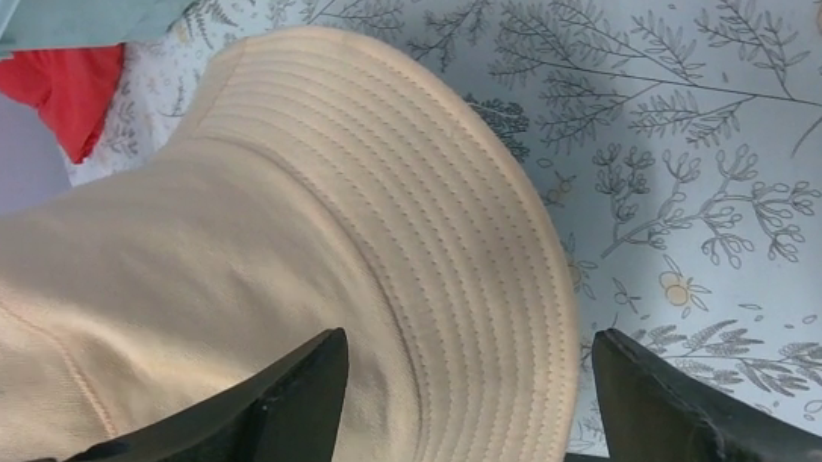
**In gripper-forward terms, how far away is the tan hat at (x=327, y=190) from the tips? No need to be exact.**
63 mm

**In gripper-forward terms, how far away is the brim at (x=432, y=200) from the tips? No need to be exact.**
62 mm

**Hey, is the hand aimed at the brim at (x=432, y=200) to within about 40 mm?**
yep

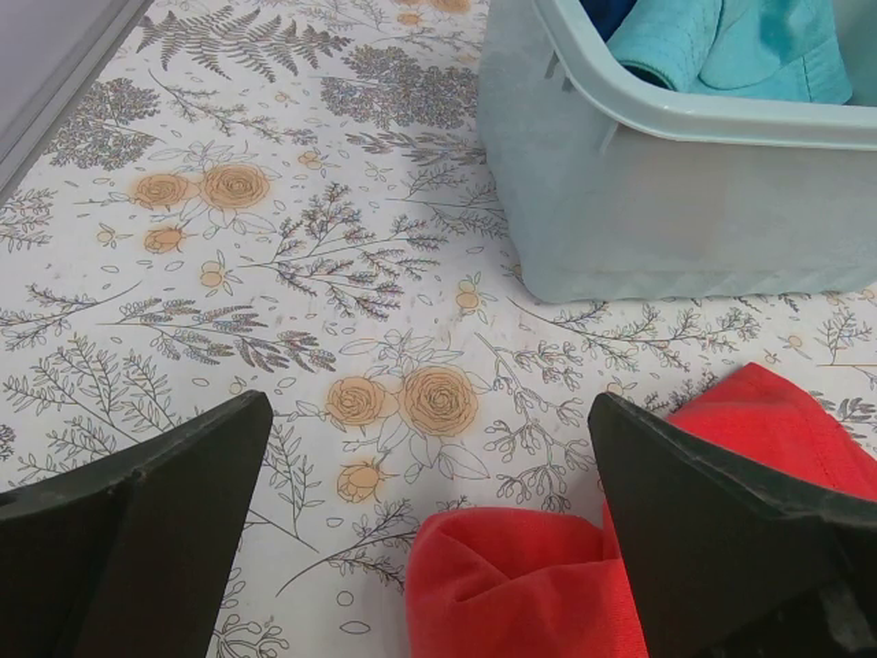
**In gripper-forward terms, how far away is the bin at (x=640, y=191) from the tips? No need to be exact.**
106 mm

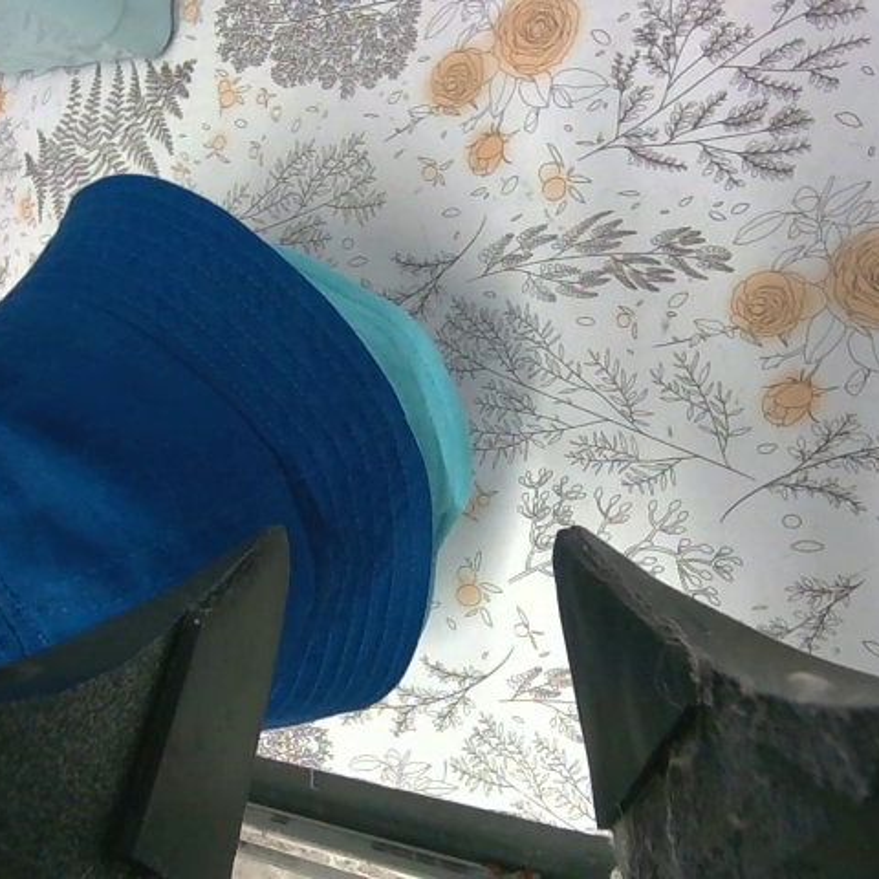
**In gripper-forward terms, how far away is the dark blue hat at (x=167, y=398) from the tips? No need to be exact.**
52 mm

